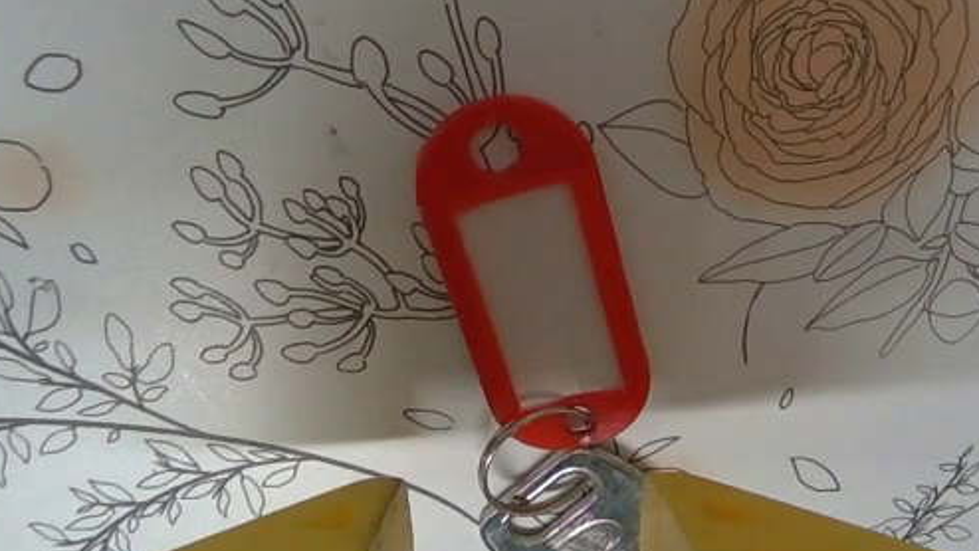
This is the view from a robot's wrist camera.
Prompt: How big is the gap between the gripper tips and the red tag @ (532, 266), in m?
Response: Distance is 0.030 m.

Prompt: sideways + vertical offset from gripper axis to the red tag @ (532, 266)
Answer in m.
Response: Shift 0.001 m right and 0.024 m up.

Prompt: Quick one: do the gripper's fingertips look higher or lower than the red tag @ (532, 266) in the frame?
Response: In the frame, the gripper's fingertips appear lower than the red tag @ (532, 266).

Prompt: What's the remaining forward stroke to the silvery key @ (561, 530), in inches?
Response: 0.5 in.

